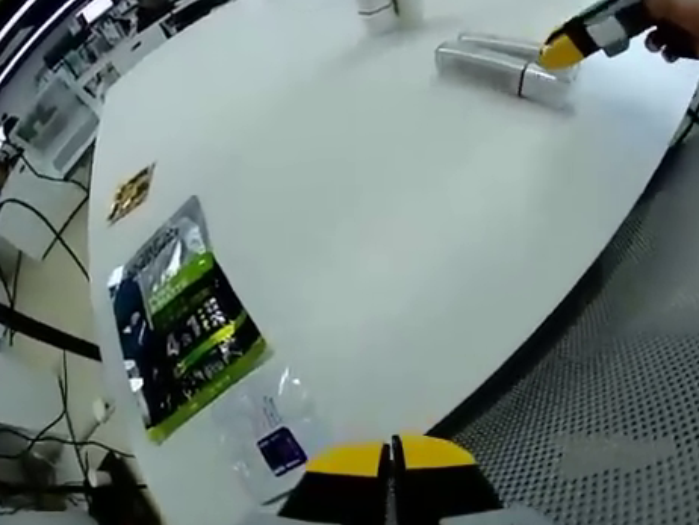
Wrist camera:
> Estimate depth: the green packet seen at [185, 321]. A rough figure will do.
0.19 meters
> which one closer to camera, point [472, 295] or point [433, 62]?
point [472, 295]
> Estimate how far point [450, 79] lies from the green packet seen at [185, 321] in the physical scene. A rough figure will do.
0.29 meters
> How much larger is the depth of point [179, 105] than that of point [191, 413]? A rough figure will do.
0.20 meters
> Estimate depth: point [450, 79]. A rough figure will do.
0.25 meters
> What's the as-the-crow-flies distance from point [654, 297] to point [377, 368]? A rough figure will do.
0.18 meters
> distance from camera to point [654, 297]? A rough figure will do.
0.13 meters
